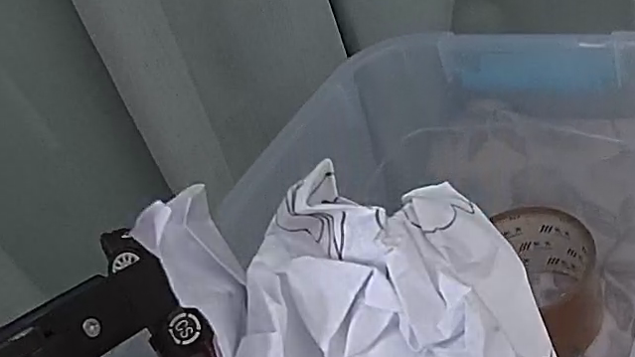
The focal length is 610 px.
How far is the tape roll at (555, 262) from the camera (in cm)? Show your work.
Real size: about 8.9 cm
Edges: (531, 206), (595, 338)
Size in the image = sqrt((595 - 531)^2 + (338 - 206)^2) = 147 px
Depth = focal length * real size / size in the image = 610 * 8.9 / 147 = 36.9 cm
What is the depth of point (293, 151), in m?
0.305
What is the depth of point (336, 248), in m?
0.110
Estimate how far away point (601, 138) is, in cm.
31.8
